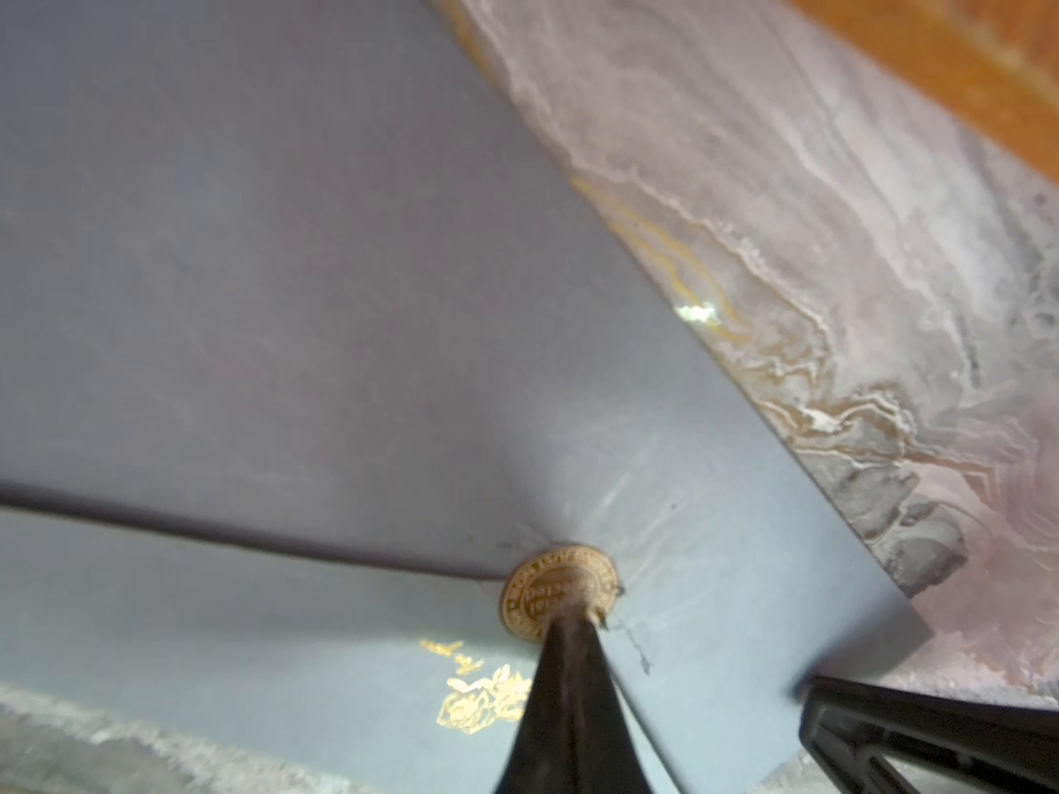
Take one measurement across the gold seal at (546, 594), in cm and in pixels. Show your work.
Physical span ≈ 2.5 cm
Opposite edges: (499, 610), (616, 572)
Span in pixels = √((616 - 499)² + (610 - 572)²) = 123 px
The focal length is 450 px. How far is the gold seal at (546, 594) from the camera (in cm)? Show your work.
Depth = focal length × physical span / span in pixels = 450 × 2.5 / 123 = 9.1 cm
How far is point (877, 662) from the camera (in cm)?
13.0
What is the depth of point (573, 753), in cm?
6.3
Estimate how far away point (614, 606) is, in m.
0.097
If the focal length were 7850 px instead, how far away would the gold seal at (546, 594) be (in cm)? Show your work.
Depth = focal length × physical span / span in pixels = 7850 × 2.5 / 123 = 159.6 cm
